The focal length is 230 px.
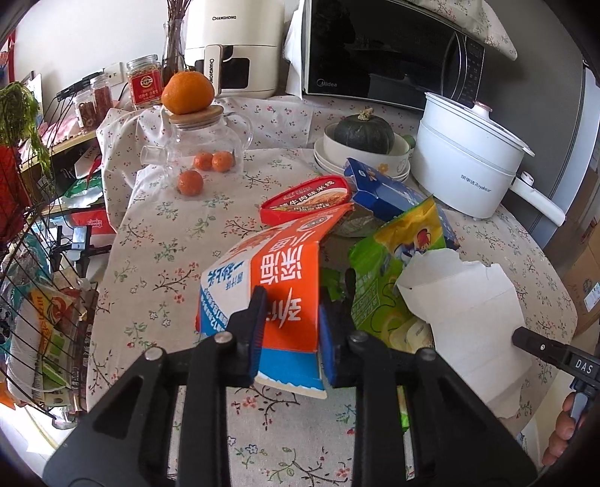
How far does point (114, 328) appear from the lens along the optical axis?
175 millimetres

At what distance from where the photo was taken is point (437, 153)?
314 millimetres

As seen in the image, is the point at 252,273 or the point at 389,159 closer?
the point at 252,273

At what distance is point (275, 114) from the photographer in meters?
0.444

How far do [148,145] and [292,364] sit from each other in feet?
1.847

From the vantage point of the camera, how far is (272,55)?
407 mm

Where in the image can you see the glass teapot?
(203, 150)

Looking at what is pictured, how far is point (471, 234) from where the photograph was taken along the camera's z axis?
0.304 m

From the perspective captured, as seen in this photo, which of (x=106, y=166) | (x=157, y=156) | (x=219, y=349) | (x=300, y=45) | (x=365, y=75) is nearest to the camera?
(x=219, y=349)

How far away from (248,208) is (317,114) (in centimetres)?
27.6

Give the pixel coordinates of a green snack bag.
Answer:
(394, 262)

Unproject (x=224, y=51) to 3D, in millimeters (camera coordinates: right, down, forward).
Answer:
(-140, -390, 358)

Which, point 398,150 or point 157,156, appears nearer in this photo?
point 157,156

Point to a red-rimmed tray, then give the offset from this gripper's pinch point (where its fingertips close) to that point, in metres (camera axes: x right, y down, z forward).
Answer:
(308, 199), offset (0.022, -0.080, 0.151)

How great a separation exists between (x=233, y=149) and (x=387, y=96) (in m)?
0.347

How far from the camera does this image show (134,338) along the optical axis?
174 mm

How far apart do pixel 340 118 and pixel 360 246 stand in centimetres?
39.7

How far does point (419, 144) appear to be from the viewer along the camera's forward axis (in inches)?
14.19

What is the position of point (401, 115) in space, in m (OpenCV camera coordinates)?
(0.268, -0.290, 0.455)

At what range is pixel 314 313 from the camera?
0.104 metres

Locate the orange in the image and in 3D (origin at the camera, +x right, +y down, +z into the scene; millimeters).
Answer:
(188, 94), at (-141, -196, 253)
